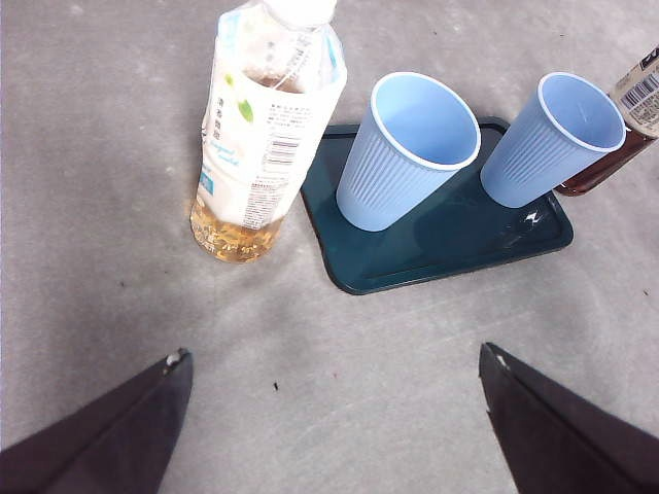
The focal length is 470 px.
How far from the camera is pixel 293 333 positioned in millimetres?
329

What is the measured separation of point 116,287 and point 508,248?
0.321 metres

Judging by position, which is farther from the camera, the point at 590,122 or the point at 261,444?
the point at 590,122

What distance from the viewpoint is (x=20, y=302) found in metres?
0.285

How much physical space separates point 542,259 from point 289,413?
278mm

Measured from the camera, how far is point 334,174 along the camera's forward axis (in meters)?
0.400

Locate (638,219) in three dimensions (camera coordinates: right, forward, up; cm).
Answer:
(33.0, 51.4, 3.1)

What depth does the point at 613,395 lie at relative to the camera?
0.392m

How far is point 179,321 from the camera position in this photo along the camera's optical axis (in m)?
0.309

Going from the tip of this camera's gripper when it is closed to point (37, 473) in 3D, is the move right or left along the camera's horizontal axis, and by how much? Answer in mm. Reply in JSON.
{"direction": "left", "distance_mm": 46}

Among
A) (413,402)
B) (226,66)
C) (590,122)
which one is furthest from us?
(590,122)

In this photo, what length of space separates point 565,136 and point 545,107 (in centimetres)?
2.8

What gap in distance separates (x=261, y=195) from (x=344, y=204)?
120 mm

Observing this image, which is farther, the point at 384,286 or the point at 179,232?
the point at 384,286

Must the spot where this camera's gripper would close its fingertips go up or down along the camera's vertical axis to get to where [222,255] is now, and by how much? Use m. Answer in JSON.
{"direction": "up", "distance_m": 0.024}

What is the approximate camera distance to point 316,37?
0.670ft

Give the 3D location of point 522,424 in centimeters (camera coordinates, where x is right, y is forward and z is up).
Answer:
(3.9, 9.8, -3.7)

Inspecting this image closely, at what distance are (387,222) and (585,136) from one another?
0.653 feet

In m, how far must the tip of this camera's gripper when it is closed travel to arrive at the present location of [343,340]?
0.219

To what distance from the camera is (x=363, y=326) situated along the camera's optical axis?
349 millimetres

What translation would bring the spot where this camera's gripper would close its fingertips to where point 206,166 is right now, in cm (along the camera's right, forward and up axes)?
(-7.5, 14.1, 7.6)

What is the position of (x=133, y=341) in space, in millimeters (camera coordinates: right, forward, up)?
(-128, 295, -59)

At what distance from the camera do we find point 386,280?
365 mm

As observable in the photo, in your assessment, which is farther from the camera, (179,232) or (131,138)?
(131,138)

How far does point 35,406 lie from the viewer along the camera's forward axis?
26.3cm

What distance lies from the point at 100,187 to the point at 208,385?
0.161 m

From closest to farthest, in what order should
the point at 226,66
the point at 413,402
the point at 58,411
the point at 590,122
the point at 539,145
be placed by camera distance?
1. the point at 226,66
2. the point at 58,411
3. the point at 413,402
4. the point at 539,145
5. the point at 590,122
